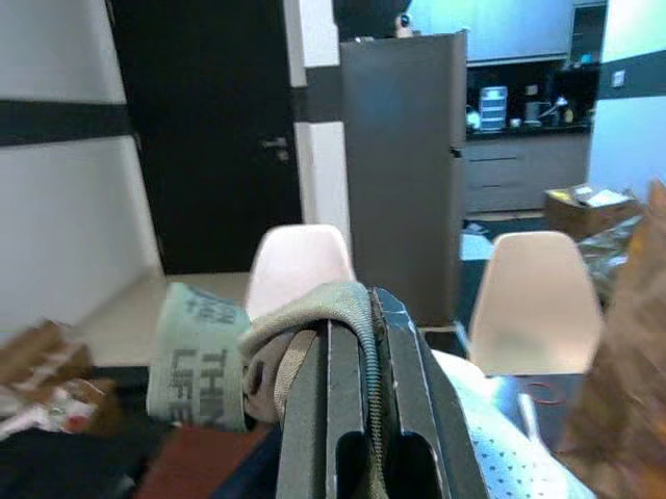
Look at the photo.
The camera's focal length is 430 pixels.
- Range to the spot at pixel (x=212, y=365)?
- Close to 5.3 inches.
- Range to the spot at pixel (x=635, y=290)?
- Close to 13.9 inches.
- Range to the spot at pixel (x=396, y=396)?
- Close to 2.8 inches.
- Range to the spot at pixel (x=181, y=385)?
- Close to 5.3 inches.
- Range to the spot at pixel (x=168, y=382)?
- Close to 5.4 inches.
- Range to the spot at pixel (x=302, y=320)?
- Close to 4.0 inches.
